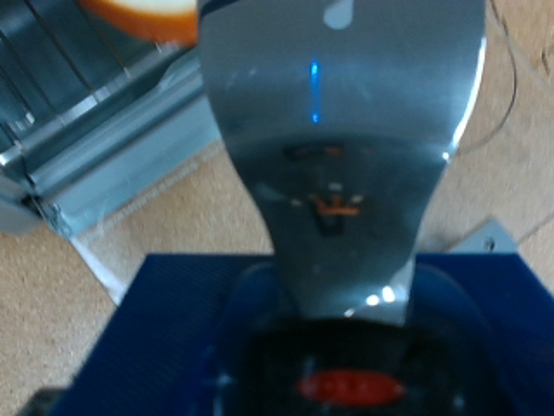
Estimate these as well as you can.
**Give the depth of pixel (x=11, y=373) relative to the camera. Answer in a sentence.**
The distance between the lens and pixel (x=11, y=373) is 34.7cm.

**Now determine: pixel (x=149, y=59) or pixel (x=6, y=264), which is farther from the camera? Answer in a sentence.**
Comparing how far pixel (x=149, y=59) and pixel (x=6, y=264) are from the camera, the farther is pixel (x=6, y=264).

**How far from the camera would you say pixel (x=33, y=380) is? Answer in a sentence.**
Looking through the camera, pixel (x=33, y=380) is about 34.7cm away.

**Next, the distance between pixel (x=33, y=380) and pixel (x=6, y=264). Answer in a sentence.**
The real-world distance between pixel (x=33, y=380) and pixel (x=6, y=264) is approximately 7.9cm.

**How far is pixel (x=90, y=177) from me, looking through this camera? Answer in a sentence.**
Measured from the camera, pixel (x=90, y=177) is 29.4cm away.

